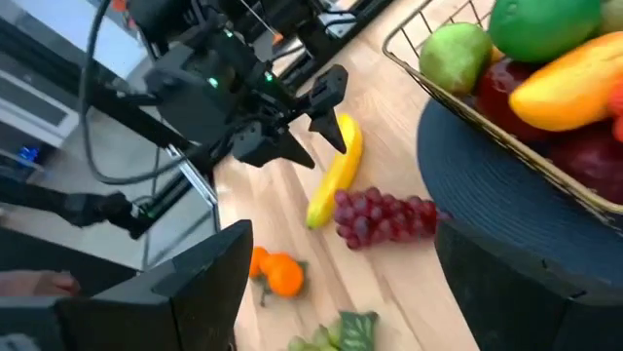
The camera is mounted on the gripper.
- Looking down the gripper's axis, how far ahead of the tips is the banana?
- 30.0 cm.
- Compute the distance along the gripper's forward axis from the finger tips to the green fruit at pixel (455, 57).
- 23.2 cm.
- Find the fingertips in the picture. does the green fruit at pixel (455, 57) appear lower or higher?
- Higher.
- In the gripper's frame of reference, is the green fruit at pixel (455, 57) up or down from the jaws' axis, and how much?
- 5.8 cm up.
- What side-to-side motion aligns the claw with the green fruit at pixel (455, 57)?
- 12.8 cm right.
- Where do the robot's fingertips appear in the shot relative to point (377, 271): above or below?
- Above.
